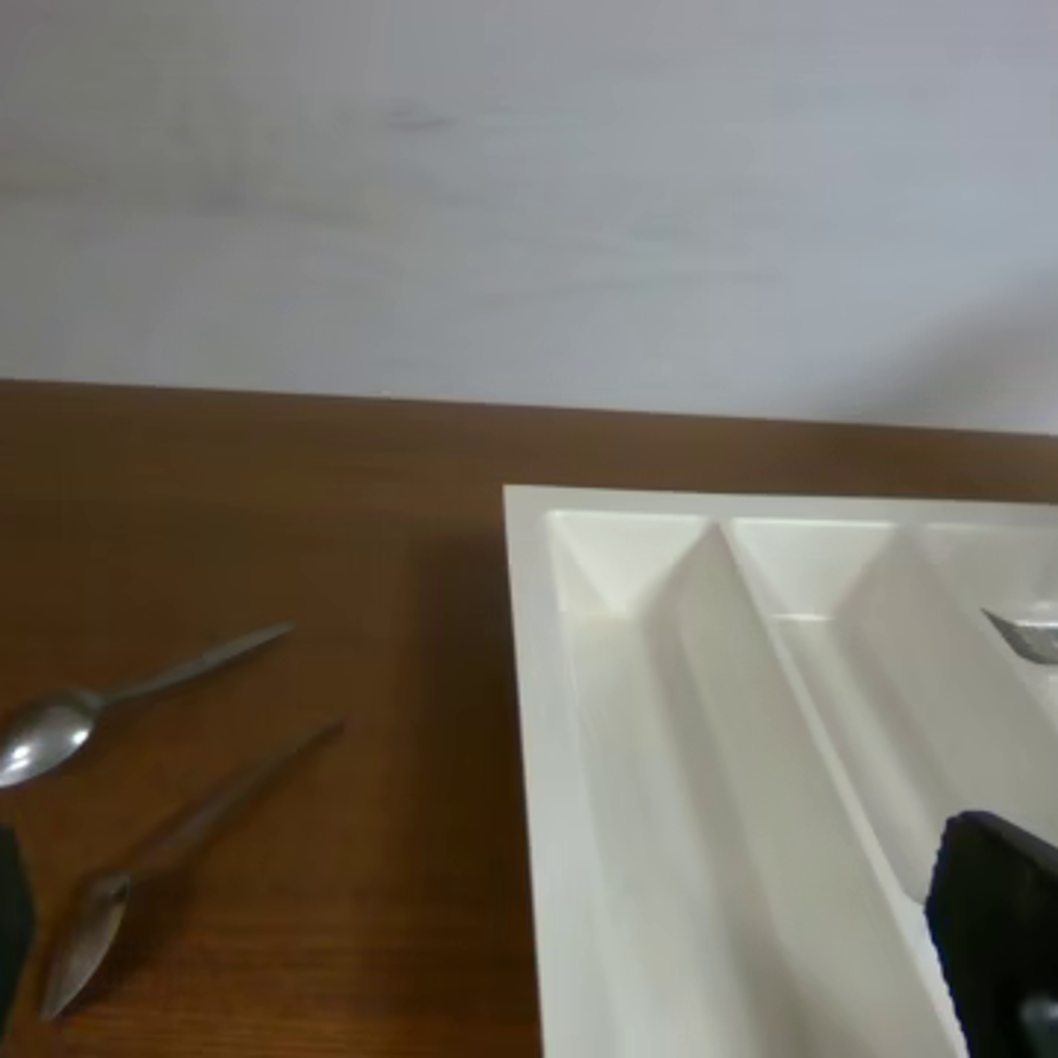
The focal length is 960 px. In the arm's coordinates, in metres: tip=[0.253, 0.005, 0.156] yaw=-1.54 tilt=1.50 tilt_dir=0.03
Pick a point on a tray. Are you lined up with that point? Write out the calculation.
Tray: pixel (783, 703)
Spot straight below the gripper: below the picture
Offset right in the picture ≈ 0.109 m
Offset up in the picture ≈ 0.189 m
Picture right, in the arm's axes = (cos(yaw), sin(yaw)) = (cos(-1.54), sin(-1.54)) = (0.031, -1.000)
Picture up, in the arm's axes = (-sin(yaw), cos(yaw)) = (1.000, 0.031)
Move = offset right · picture right + offset up · picture up = 0.109 · (0.031, -1.000) + 0.189 · (1.000, 0.031) = (0.192, -0.103) m
New position = tip + move = (0.253, 0.005) + (0.192, -0.103) = (0.445, -0.098) m
Length of the move = √(0.192² + (-0.103)²) = 0.218 m
Lined up (within 0.02 m)? 0.218 ≥ 0.02, so no
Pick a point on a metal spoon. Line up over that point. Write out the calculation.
Metal spoon: pixel (45, 733)
Spot straight below the gripper: below the picture
Offset right in the picture ≈ -0.143 m
Offset up in the picture ≈ 0.182 m
Picture right, in the arm's axes = (cos(yaw), sin(yaw)) = (cos(-1.54), sin(-1.54)) = (0.031, -1.000)
Picture up, in the arm's axes = (-sin(yaw), cos(yaw)) = (1.000, 0.031)
Move = offset right · picture right + offset up · picture up = -0.143 · (0.031, -1.000) + 0.182 · (1.000, 0.031) = (0.178, 0.149) m
New position = tip + move = (0.253, 0.005) + (0.178, 0.149) = (0.431, 0.154) m
Length of the move = √(0.178² + 0.149²) = 0.232 m
Lined up before the move (within 0.02 m)? 0.232 ≥ 0.02, so no
